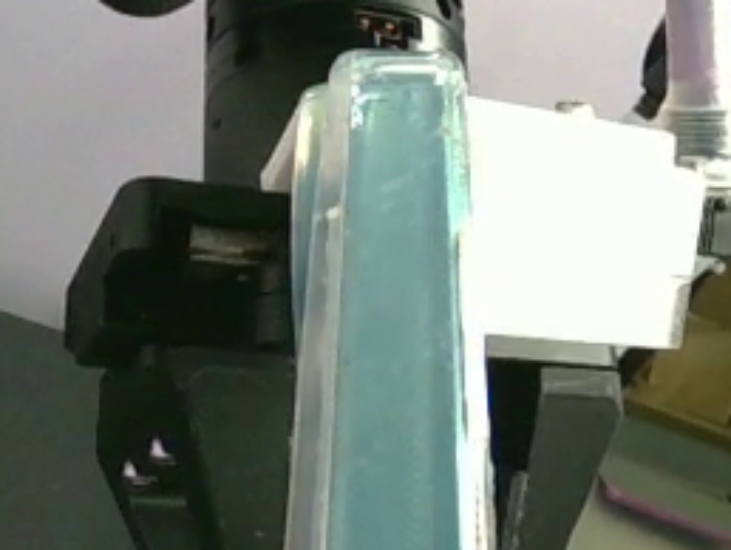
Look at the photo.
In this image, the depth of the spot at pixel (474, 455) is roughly 71 mm.
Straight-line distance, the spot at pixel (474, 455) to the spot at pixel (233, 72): 165 mm.
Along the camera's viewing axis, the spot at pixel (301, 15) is 219 mm out.
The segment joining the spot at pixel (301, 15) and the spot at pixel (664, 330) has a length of 104 mm.
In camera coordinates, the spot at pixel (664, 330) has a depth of 151 mm.
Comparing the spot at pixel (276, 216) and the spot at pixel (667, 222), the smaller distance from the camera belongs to the spot at pixel (667, 222).
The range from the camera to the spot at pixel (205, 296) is 190 mm.
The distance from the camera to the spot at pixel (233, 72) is 225 mm.
